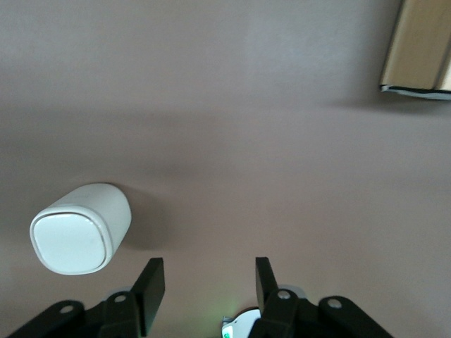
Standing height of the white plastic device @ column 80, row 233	14 cm
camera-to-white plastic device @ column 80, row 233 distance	45 cm
